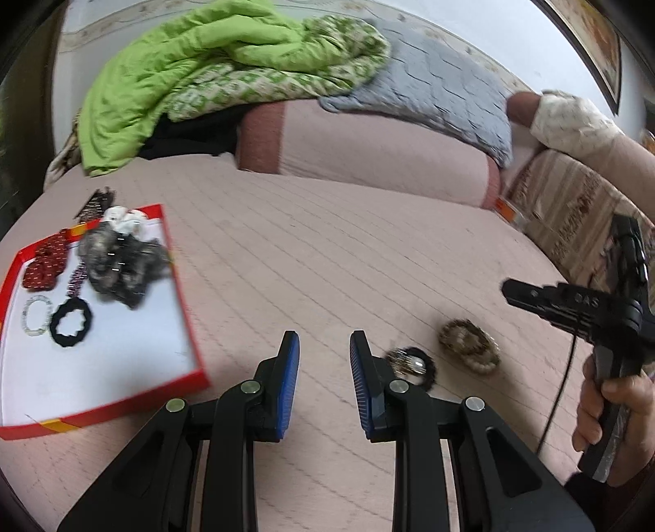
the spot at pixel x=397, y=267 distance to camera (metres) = 0.336
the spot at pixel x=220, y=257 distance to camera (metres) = 0.276
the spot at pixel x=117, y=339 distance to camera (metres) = 0.155
